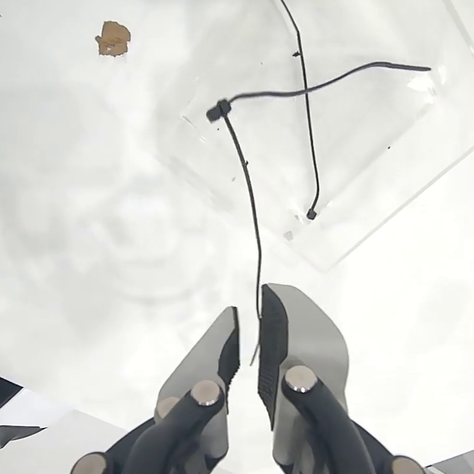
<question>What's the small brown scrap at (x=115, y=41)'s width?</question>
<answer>1.3 centimeters.</answer>
